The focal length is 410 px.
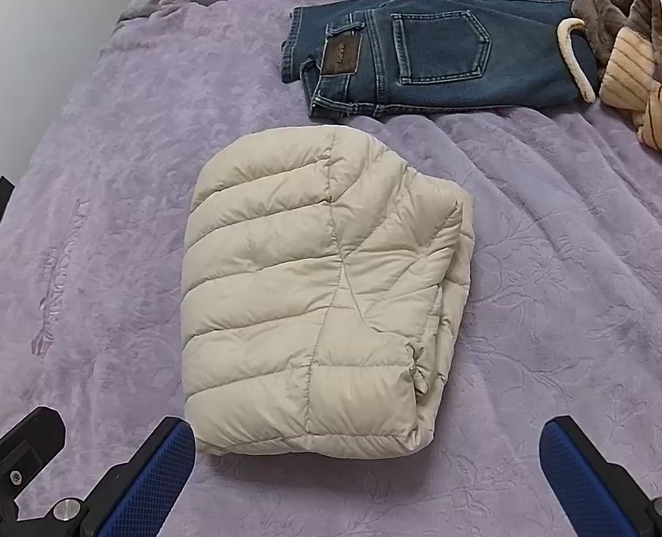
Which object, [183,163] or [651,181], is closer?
[651,181]

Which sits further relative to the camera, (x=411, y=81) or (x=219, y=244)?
(x=411, y=81)

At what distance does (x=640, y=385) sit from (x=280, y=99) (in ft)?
1.94

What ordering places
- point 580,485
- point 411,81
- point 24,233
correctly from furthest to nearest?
point 24,233, point 411,81, point 580,485

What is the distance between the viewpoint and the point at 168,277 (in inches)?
18.70

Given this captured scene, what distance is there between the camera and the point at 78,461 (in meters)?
0.39

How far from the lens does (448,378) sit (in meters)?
0.32

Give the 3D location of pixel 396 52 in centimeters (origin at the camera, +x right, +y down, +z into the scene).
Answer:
(8.4, -30.4, 51.4)

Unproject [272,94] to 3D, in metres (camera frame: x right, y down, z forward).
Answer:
(-0.096, -0.273, 0.601)

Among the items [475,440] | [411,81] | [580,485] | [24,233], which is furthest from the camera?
[24,233]

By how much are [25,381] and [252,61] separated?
64.5 centimetres

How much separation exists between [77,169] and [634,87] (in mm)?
904

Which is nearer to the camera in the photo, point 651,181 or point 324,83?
point 651,181

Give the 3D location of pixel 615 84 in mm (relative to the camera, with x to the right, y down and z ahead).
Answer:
(360, -252, 402)

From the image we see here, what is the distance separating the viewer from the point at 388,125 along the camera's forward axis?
512 millimetres

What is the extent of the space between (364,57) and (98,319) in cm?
49.8

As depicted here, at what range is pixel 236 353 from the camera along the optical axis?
308 mm

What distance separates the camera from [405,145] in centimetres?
48.6

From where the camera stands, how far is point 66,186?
0.64 metres

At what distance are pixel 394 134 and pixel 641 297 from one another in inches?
13.67

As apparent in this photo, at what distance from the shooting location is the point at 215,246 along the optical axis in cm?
35.9

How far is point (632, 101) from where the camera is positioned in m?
0.40

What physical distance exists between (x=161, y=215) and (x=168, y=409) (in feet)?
0.86
